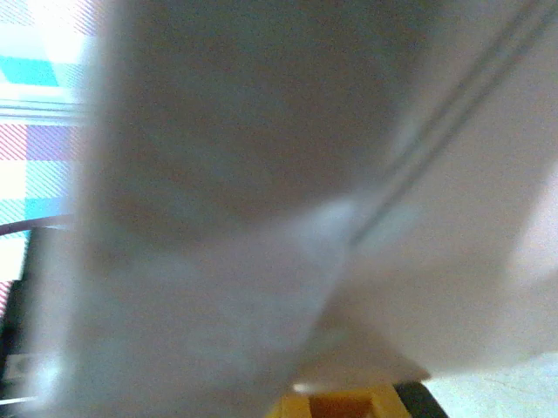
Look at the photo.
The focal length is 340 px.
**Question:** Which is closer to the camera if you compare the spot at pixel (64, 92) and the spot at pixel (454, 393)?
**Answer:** the spot at pixel (454, 393)

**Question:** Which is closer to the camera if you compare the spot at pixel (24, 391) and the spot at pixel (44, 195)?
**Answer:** the spot at pixel (24, 391)

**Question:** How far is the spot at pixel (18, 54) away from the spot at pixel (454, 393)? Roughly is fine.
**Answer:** approximately 82 cm

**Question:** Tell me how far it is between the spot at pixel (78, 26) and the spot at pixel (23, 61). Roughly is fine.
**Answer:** approximately 16 cm

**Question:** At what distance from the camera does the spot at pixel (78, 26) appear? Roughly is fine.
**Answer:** approximately 58 cm

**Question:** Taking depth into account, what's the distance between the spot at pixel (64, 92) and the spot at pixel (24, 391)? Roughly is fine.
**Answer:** approximately 80 cm

